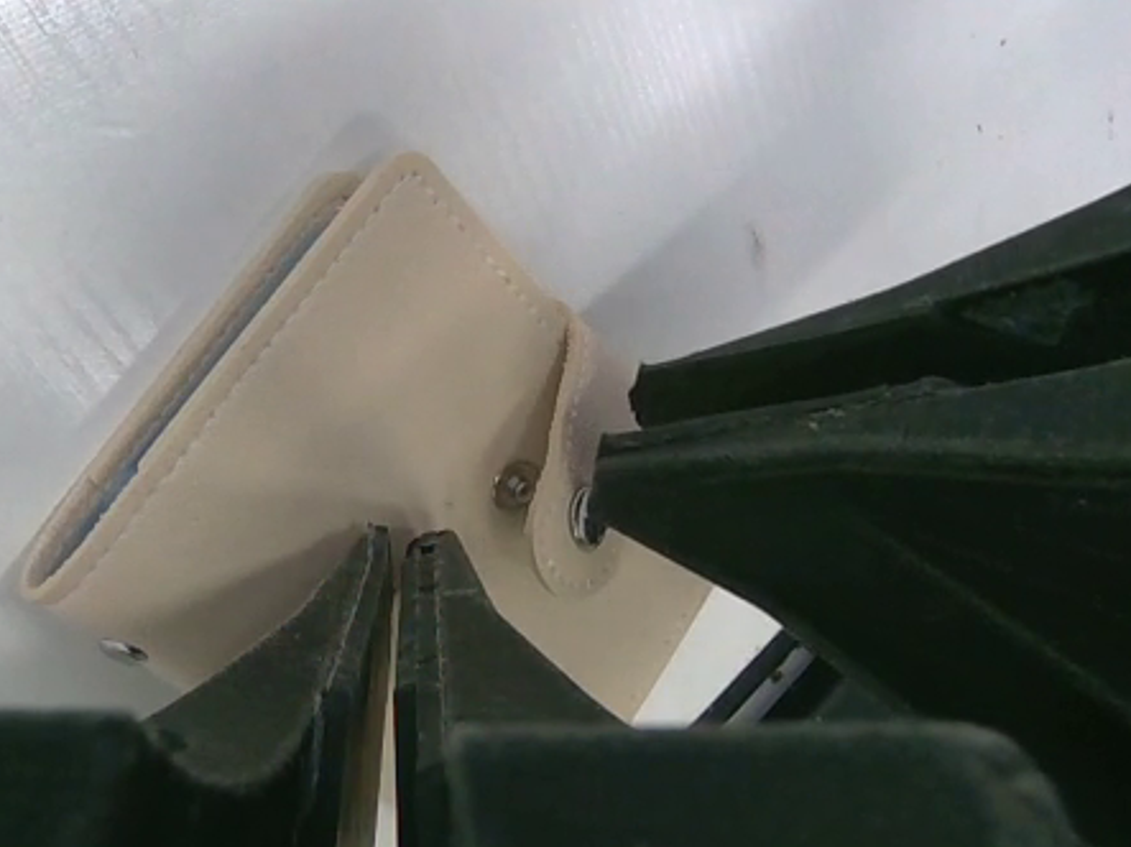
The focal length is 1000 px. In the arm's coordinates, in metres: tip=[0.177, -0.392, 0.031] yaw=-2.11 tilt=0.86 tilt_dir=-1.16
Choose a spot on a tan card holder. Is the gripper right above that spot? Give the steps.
Tan card holder: pixel (384, 376)
Spot straight below the gripper: (358, 528)
Error right in the image ≈ -0.002 m
Error up in the image ≈ 0.027 m
Image right, in the arm's axes = (cos(yaw), sin(yaw)) = (cos(-2.11), sin(-2.11)) = (-0.513, -0.858)
Image up, in the arm's axes = (-sin(yaw), cos(yaw)) = (0.858, -0.513)
Move = error right × image right + error up × image up = -0.002 × (-0.513, -0.858) + 0.027 × (0.858, -0.513) = (0.024, -0.012) m
New position = tip + move = (0.177, -0.392) + (0.024, -0.012) = (0.201, -0.404) m
Distance to move = √(0.024² + (-0.012)²) = 0.027 m
Lined up (within 0.02 m)? 0.027 ≥ 0.02, so no
